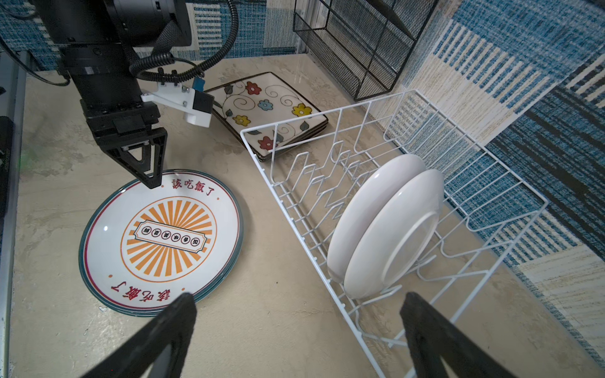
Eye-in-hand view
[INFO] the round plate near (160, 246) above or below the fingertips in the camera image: above
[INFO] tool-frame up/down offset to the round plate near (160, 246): down: 12.5 cm
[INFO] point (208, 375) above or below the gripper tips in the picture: below
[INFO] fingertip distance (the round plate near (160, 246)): 30.1 cm
